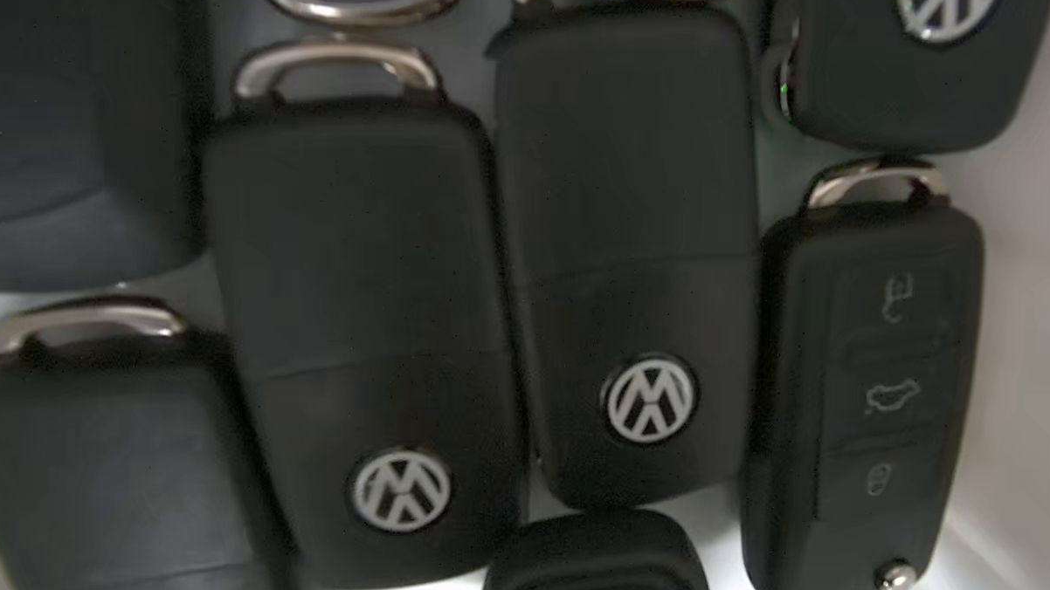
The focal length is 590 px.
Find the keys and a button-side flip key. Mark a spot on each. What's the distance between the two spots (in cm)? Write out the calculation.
Keys: at (358, 330), depth ≈ 6.8 cm
Button-side flip key: at (871, 404), depth ≈ 8.3 cm
Gap across the image ≈ 6.7 cm
Depth gap = 8.3 − 6.8 = 1.5 cm
Straight-line distance = √(gap across the image² + depth gap²) = √(6.7² + 1.5²) = 6.9 cm
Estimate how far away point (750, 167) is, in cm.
7.0
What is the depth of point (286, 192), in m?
0.06
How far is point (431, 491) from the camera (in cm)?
7.6
